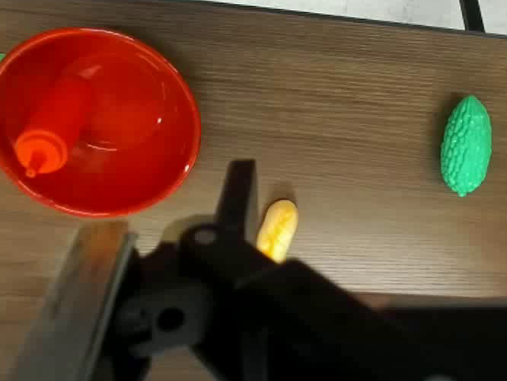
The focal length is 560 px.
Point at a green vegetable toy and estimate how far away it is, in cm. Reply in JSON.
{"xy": [467, 146], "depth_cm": 50.3}
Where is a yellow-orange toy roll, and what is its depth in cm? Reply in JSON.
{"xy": [277, 225], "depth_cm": 52.2}
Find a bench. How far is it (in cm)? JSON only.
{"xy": [342, 81], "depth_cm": 49.5}
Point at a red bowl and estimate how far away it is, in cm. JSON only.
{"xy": [148, 156], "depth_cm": 49.4}
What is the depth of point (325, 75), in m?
0.491
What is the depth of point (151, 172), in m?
0.490
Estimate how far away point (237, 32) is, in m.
0.467
